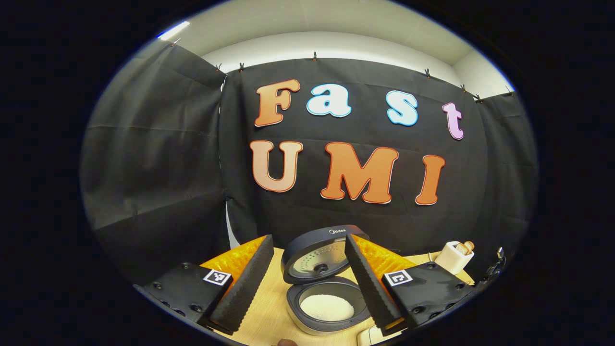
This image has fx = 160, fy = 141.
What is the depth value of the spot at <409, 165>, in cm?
About 64.8 cm.

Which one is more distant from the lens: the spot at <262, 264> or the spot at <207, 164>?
The spot at <207, 164>.

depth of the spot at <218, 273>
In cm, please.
About 6.5 cm.

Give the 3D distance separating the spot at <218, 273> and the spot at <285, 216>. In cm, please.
About 77.6 cm.

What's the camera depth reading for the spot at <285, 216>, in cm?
About 81.5 cm.

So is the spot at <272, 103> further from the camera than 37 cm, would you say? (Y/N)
Y.

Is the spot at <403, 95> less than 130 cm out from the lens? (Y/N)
Y.

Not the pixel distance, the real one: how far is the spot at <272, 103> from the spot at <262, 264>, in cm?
About 88.9 cm.

